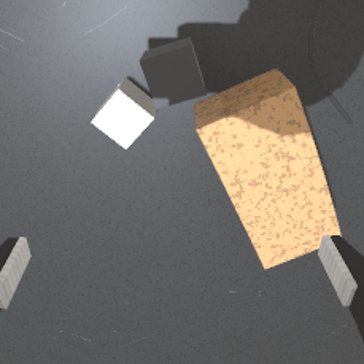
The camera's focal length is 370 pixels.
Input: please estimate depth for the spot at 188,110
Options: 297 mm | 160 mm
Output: 297 mm
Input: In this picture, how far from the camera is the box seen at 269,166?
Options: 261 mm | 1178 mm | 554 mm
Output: 261 mm
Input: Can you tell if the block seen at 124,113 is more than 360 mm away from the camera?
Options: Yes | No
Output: No
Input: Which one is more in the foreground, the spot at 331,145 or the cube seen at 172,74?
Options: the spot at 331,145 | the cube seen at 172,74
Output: the cube seen at 172,74
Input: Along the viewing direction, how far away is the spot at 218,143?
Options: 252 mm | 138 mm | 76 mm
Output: 252 mm
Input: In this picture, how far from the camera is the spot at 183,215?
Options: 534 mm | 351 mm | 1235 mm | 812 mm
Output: 351 mm
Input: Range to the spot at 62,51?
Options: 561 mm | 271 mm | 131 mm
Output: 271 mm
